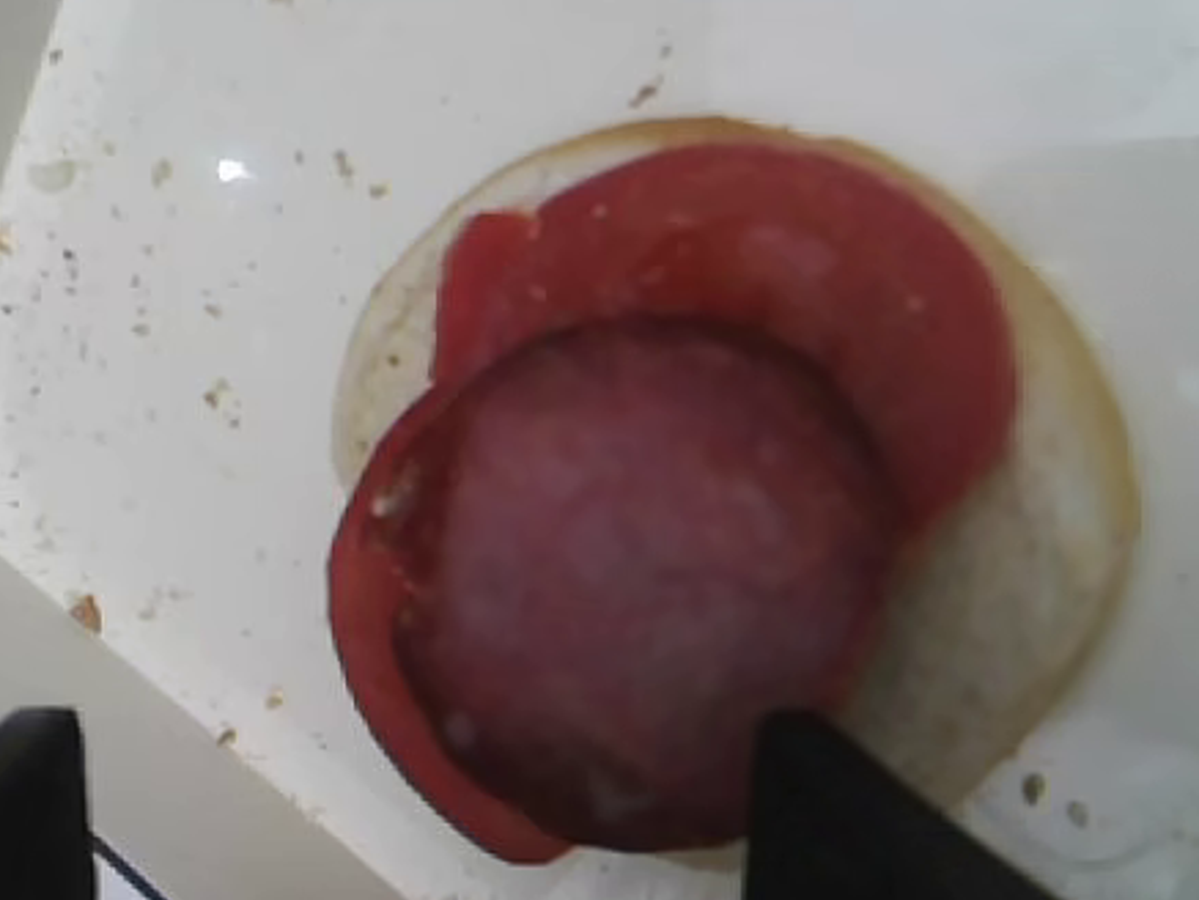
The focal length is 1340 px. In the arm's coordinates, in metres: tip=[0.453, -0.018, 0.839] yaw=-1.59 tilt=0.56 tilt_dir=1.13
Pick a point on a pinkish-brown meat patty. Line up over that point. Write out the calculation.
Pinkish-brown meat patty: at (648, 569)
Spot straight below the gripper: (554, 713)
Offset right in the image ≈ 0.011 m
Offset up in the image ≈ 0.017 m
Image right, in the arm's axes = (cos(yaw), sin(yaw)) = (cos(-1.59), sin(-1.59)) = (-0.019, -1.000)
Image up, in the arm's axes = (-sin(yaw), cos(yaw)) = (1.000, -0.019)
Move = offset right · image right + offset up · image up = 0.011 · (-0.019, -1.000) + 0.017 · (1.000, -0.019) = (0.017, -0.011) m
New position = tip + move = (0.453, -0.018) + (0.017, -0.011) = (0.470, -0.029) m
Distance to move = √(0.017² + (-0.011)²) = 0.02025 m
Lined up before moving (within 0.02 m)? 0.02025 ≥ 0.02, so no
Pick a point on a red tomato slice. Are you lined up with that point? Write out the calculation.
Red tomato slice: at (827, 264)
Spot straight below the gripper: (554, 713)
Offset right in the image ≈ 0.024 m
Offset up in the image ≈ 0.048 m
Image right, in the arm's axes = (cos(yaw), sin(yaw)) = (cos(-1.59), sin(-1.59)) = (-0.019, -1.000)
Image up, in the arm's axes = (-sin(yaw), cos(yaw)) = (1.000, -0.019)
Move = offset right · image right + offset up · image up = 0.024 · (-0.019, -1.000) + 0.048 · (1.000, -0.019) = (0.048, -0.025) m
New position = tip + move = (0.453, -0.018) + (0.048, -0.025) = (0.501, -0.043) m
Distance to move = √(0.048² + (-0.025)²) = 0.054 m
Lined up (within 0.02 m)? 0.054 ≥ 0.02, so no
